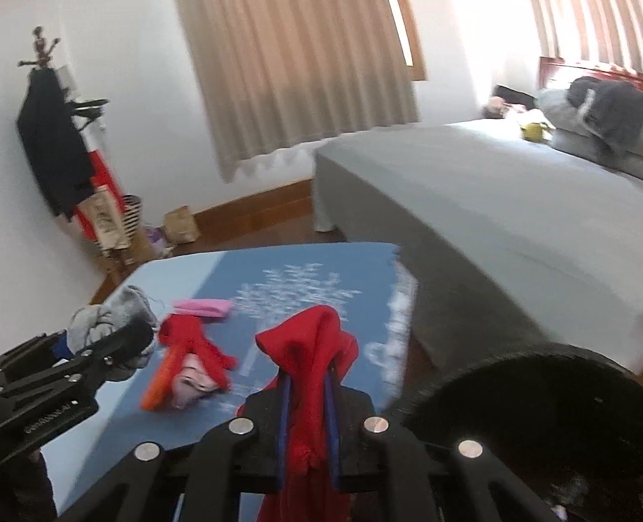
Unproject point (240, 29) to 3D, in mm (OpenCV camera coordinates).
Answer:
(-521, -1612, 1619)

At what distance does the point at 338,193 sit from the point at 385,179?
0.50 meters

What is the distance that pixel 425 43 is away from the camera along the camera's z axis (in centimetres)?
199.4

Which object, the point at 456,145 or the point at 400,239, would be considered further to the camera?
the point at 456,145

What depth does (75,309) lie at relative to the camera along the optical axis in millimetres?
1264

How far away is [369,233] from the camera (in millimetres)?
1162

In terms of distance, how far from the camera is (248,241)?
1999mm

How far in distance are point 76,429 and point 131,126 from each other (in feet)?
7.15

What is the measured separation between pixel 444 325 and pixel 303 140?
70.48 inches

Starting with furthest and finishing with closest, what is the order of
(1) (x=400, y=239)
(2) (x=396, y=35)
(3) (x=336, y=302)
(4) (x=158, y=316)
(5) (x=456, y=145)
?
(2) (x=396, y=35)
(5) (x=456, y=145)
(1) (x=400, y=239)
(4) (x=158, y=316)
(3) (x=336, y=302)

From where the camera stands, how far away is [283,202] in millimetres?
2346

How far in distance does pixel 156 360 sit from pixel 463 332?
59.5 centimetres

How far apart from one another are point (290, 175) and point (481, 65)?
6.944ft

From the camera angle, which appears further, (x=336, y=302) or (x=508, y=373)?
(x=336, y=302)

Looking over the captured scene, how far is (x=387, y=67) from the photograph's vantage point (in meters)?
1.95

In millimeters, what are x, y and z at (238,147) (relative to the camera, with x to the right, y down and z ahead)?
(-580, -817, 2035)

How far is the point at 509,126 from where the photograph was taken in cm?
157.3

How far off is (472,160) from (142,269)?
3.686 feet

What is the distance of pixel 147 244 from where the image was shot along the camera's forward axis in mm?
1879

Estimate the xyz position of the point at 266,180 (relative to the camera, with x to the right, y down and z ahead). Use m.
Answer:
(-0.407, -0.614, 2.259)

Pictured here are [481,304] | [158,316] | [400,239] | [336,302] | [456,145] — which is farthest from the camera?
[456,145]

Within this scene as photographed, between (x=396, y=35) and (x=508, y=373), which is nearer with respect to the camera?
(x=508, y=373)

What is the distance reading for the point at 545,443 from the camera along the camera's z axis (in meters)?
0.22
